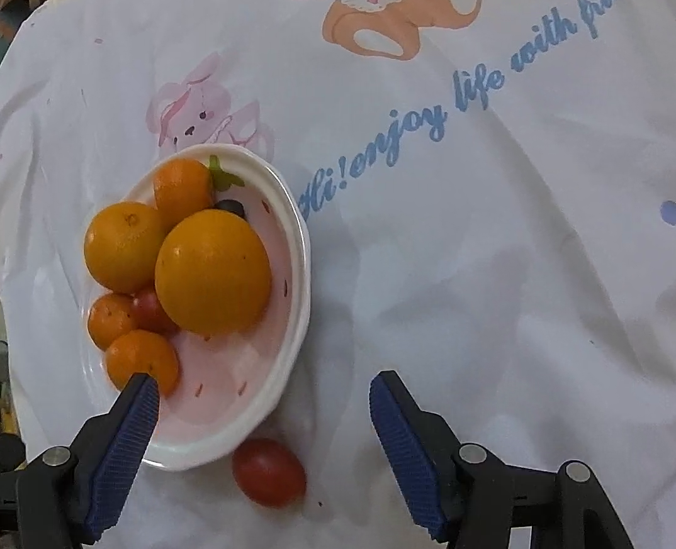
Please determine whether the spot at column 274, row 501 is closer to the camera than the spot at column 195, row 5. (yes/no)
yes

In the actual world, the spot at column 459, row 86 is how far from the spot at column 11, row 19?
~937 mm

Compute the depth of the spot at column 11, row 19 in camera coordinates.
~475 mm

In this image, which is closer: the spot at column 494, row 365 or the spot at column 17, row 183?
the spot at column 494, row 365

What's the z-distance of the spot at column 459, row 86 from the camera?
~164 mm

